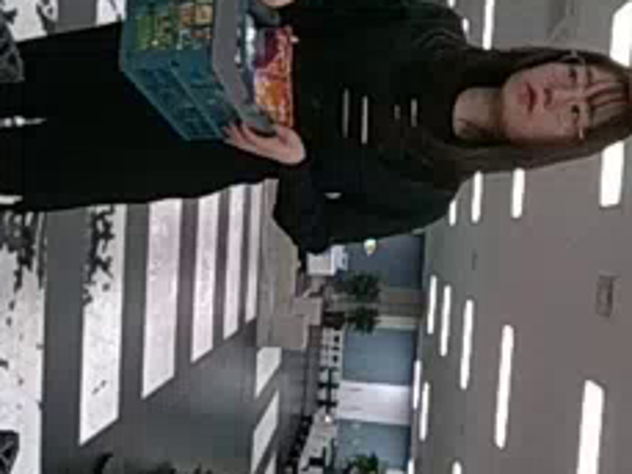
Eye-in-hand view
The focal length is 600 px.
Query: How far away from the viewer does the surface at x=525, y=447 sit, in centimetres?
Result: 556.9 cm
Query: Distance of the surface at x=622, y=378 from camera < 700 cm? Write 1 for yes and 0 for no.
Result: 1
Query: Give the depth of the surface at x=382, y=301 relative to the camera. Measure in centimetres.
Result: 1001.4 cm
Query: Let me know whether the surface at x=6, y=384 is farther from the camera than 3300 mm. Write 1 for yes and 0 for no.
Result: 0
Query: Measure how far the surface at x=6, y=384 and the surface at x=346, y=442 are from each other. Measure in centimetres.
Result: 866.1 cm
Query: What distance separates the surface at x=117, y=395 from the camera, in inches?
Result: 112.7 in
